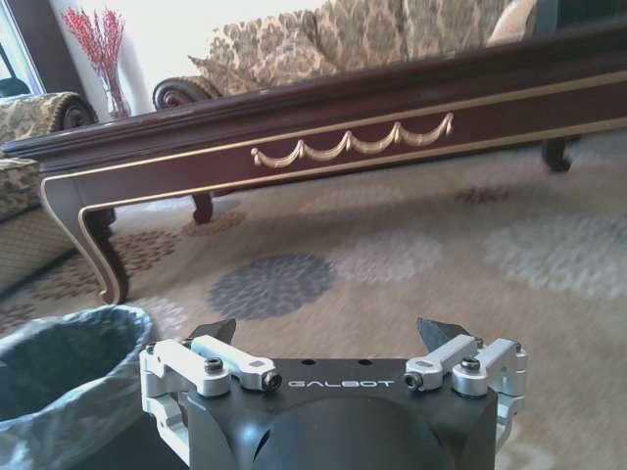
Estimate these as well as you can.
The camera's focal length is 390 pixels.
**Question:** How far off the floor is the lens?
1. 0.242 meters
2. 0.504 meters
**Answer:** 2. 0.504 meters

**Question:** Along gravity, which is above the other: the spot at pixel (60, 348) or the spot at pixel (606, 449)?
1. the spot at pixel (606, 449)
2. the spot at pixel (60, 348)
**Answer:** 2. the spot at pixel (60, 348)

